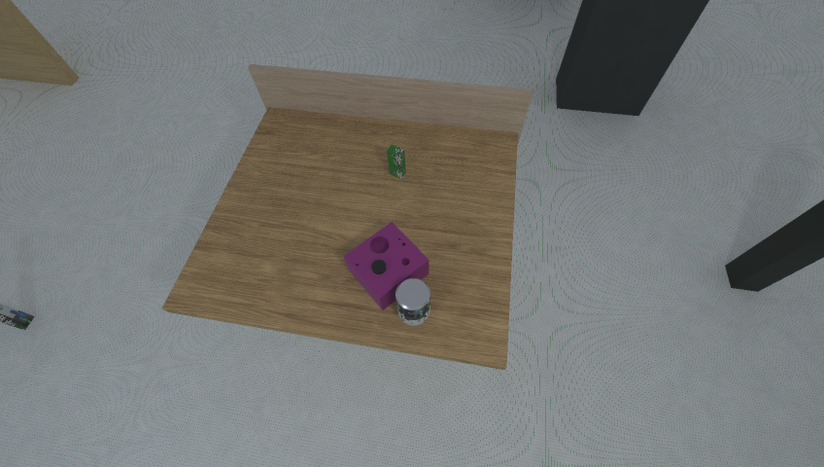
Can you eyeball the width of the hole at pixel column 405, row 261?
2 cm
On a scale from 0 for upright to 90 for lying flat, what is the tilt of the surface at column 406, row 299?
89 deg
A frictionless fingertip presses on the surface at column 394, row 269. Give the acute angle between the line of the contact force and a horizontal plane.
90 deg
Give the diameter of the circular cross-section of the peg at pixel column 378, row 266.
3 cm
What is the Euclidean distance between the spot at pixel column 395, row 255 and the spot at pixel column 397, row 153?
30 cm
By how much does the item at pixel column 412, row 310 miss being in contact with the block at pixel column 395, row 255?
1 cm
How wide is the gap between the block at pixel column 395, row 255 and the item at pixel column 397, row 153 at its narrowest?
20 cm
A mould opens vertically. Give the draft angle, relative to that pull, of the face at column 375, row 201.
90 deg
